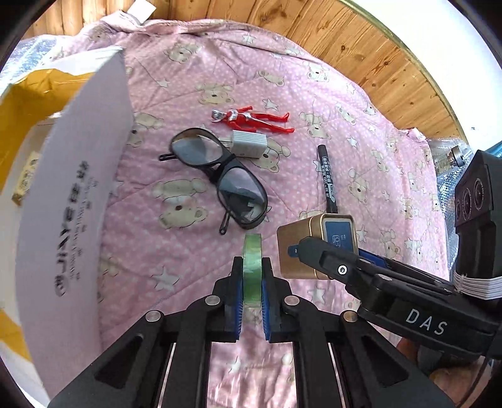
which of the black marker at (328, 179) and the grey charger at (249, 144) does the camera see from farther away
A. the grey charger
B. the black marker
B
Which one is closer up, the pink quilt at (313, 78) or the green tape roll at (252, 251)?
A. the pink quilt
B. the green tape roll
B
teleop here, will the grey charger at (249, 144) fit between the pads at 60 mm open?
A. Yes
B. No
A
